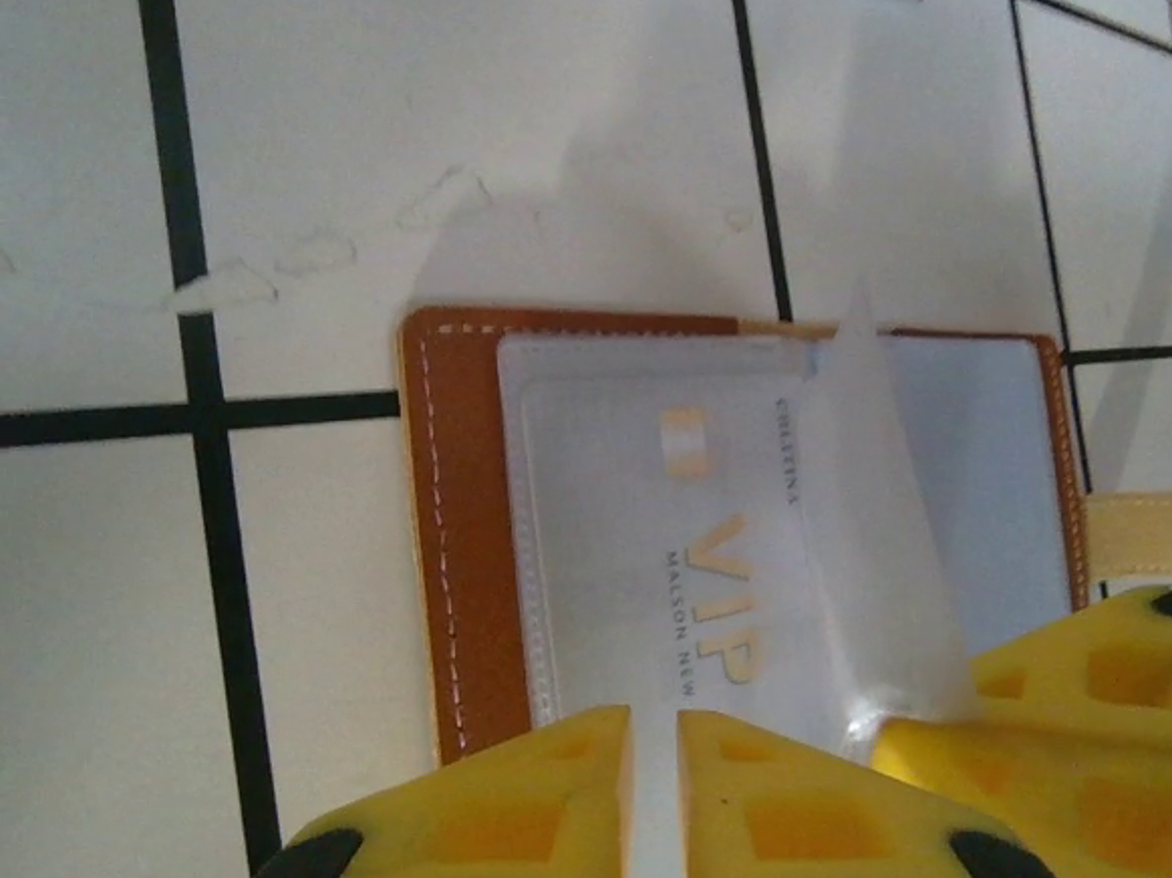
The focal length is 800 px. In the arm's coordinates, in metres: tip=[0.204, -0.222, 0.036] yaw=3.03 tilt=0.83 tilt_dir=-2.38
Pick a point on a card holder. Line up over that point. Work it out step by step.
Card holder: at (460, 574)
Where the gripper would land: (540, 712)
Offset right in the picture ≈ -0.013 m
Offset up in the picture ≈ 0.020 m
Picture right, in the arm's axes = (cos(yaw), sin(yaw)) = (cos(3.03), sin(3.03)) = (-0.994, 0.111)
Picture up, in the arm's axes = (-sin(yaw), cos(yaw)) = (-0.111, -0.994)
Move = offset right × picture right + offset up × picture up = -0.013 × (-0.994, 0.111) + 0.020 × (-0.111, -0.994) = (0.011, -0.021) m
Goal = tip + move = (0.204, -0.222) + (0.011, -0.021) = (0.215, -0.243) m
Length of the move = √(0.011² + (-0.021)²) = 0.024 m
Lined up before the move (within 0.02 m)? 0.024 ≥ 0.02, so no
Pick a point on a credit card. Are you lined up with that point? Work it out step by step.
Credit card: at (685, 574)
Where the gripper would land: (540, 712)
Offset right in the picture ≈ 0.026 m
Offset up in the picture ≈ 0.020 m
Picture right, in the arm's axes = (cos(yaw), sin(yaw)) = (cos(3.03), sin(3.03)) = (-0.994, 0.111)
Picture up, in the arm's axes = (-sin(yaw), cos(yaw)) = (-0.111, -0.994)
Move = offset right × picture right + offset up × picture up = 0.026 × (-0.994, 0.111) + 0.020 × (-0.111, -0.994) = (-0.028, -0.017) m
Goal = tip + move = (0.204, -0.222) + (-0.028, -0.017) = (0.176, -0.239) m
Length of the move = √((-0.028)² + (-0.017)²) = 0.033 m
Lined up (within 0.02 m)? 0.033 ≥ 0.02, so no
